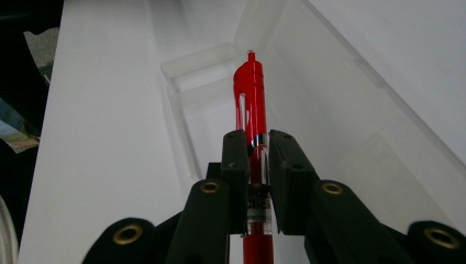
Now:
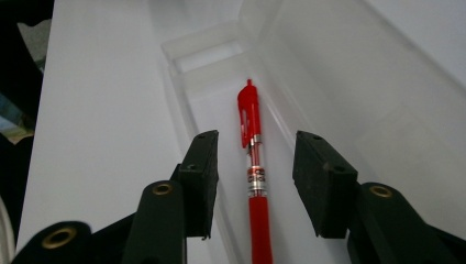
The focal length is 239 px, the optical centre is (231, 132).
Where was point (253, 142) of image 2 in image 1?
moved
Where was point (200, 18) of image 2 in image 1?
[199, 38]
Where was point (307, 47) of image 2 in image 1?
[297, 71]
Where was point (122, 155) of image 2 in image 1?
[122, 169]
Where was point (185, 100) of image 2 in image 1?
[182, 118]
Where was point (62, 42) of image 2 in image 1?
[67, 57]
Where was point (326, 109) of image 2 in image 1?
[313, 130]
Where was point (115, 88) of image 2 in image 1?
[117, 104]
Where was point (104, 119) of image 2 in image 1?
[106, 134]
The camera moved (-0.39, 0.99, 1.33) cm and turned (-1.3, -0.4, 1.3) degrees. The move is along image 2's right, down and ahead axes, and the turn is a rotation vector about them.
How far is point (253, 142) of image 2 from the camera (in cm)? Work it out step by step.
In image 1: it moved, so can't triangulate
Estimated depth ≈ 16.1 cm
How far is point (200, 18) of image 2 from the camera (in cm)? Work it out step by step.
In image 1: (199, 38)
Lens distortion: small
Corrected for the turn = (199, 38) rotated by (1.3, 0.4, -1.3) degrees = (198, 33)
Disparity in y = 33 − 18 = 15 px
Pixels from centre = 33 − 132 = -99 px
Depth = (focal length × move down − pixels from centre × move ahead) / disparity = (239 × 0.99 − (-99) × 1.33) / 15 = (236.61 − (-131.67)) / 15 = 368.28 / 15 = 24.6 cm
